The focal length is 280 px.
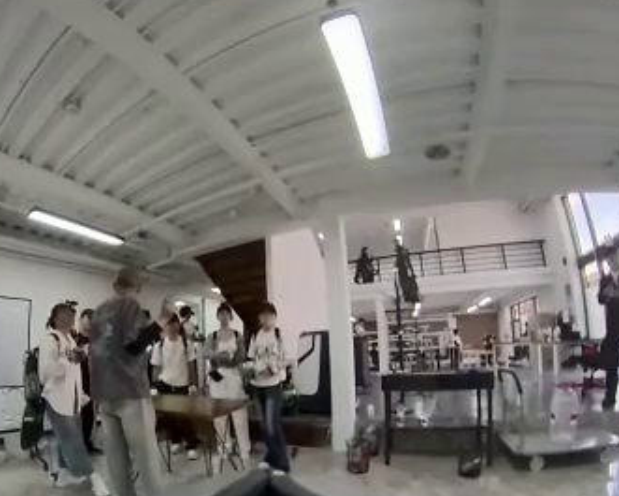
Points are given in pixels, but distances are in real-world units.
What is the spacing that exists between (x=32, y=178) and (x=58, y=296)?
73.63 inches

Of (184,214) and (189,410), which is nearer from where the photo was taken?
(189,410)

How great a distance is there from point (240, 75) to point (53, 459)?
11.076ft

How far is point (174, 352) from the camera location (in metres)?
2.682

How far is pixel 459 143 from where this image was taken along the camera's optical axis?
2.618 meters

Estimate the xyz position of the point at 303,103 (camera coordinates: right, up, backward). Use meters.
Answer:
(-0.024, 1.100, -2.164)

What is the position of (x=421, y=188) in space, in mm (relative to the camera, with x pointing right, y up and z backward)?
(1248, 698, -3206)

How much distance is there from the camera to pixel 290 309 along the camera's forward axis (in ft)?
12.783

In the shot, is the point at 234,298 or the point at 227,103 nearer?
the point at 227,103

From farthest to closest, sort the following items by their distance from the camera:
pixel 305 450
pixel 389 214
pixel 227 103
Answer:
pixel 389 214
pixel 305 450
pixel 227 103

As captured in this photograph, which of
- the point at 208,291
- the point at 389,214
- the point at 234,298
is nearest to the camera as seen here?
the point at 389,214

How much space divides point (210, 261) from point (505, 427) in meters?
4.604

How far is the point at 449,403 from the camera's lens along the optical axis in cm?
274.1

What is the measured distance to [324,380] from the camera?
3.191 metres

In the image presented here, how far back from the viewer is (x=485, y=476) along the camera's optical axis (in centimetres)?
164.9

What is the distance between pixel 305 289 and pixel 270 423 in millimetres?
2584

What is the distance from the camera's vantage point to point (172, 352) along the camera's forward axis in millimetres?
2677

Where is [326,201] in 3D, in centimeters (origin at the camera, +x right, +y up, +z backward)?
(20.1, 55.7, -346.8)

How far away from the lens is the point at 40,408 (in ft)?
4.438

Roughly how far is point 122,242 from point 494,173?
437.6cm

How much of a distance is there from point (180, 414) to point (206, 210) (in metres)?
2.617

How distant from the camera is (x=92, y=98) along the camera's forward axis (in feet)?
5.492
